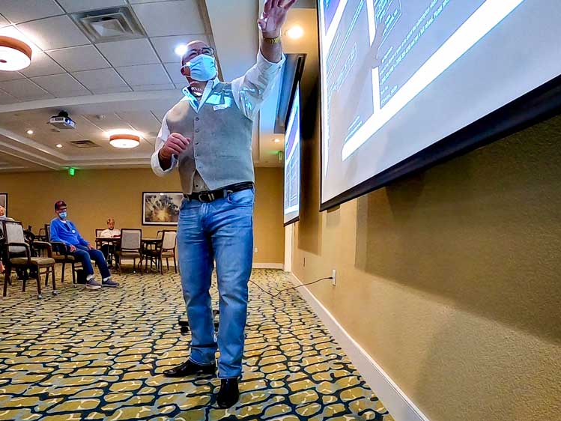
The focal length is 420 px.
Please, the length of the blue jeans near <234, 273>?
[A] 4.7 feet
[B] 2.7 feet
[B] 2.7 feet
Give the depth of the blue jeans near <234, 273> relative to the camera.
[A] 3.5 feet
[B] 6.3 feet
[B] 6.3 feet
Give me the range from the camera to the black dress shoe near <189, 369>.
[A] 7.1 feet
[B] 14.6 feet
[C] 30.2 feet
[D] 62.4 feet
[A] 7.1 feet
